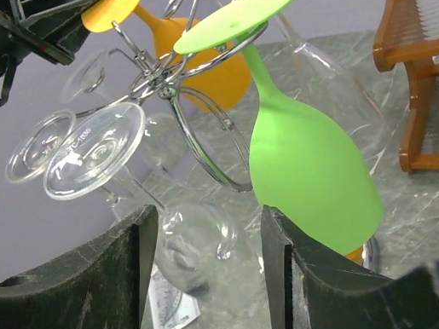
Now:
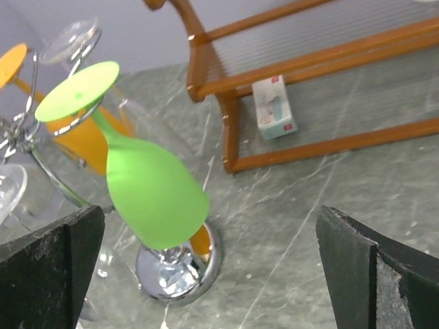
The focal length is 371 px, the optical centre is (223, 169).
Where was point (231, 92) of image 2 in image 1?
[426, 67]
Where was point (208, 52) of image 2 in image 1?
[409, 7]
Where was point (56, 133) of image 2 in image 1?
[193, 71]
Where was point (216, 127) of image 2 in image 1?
[396, 110]
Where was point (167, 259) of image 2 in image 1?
hidden
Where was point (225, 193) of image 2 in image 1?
[393, 196]
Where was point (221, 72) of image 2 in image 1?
[420, 34]
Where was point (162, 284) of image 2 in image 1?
hidden
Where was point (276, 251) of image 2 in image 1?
out of view
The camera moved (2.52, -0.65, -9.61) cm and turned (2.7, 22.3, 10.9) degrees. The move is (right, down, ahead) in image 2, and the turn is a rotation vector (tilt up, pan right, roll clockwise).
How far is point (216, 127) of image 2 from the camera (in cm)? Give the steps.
Same point in image 1: (396, 110)
Lens distortion: small
Without the rotation = (396, 110) rotated by (-2.7, -22.3, -10.9) degrees = (230, 117)
Parallax in x = 230 - 216 = 14 px
Pixels from centre = 230 - 223 = 7 px
Depth = (focal length * move right - pixels from centre * move ahead) / parallax = (371 * 2.52 - 7 * (-9.61)) / 14 = (934.92 - (-67.27)) / 14 = 1002.19 / 14 = 71.6 cm
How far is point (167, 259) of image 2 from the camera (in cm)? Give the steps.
Same point in image 1: hidden, so can't triangulate
Depth by eye ≈ 54.5 cm
